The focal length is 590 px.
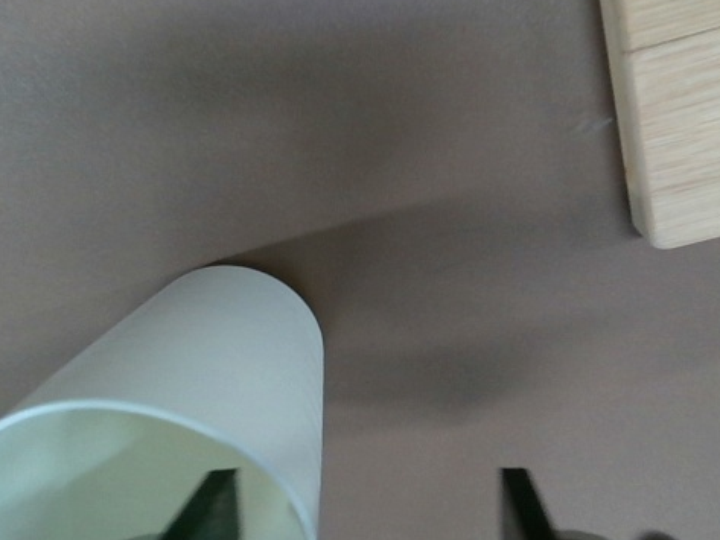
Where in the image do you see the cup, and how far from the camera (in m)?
(172,379), 0.121 m

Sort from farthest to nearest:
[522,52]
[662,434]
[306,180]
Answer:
[662,434] > [306,180] > [522,52]

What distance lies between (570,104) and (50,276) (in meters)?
0.166

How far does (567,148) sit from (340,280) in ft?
0.256

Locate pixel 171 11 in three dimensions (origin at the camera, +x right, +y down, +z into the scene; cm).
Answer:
(-4.8, -6.7, 15.6)

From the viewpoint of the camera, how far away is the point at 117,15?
15.8 centimetres

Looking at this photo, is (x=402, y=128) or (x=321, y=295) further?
(x=321, y=295)

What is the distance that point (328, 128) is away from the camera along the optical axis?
0.166 meters

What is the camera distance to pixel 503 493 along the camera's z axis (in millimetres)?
140

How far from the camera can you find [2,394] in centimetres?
21.6

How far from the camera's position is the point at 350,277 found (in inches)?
7.28

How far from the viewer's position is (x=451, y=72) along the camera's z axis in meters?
0.156

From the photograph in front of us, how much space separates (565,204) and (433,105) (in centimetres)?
4.8

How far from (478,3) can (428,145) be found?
0.038 metres

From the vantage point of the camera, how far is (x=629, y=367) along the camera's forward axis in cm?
19.0

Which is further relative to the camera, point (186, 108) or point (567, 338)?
point (567, 338)

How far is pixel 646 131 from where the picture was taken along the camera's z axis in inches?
5.75

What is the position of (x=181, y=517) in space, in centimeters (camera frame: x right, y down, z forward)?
(-3.9, 5.5, 13.3)
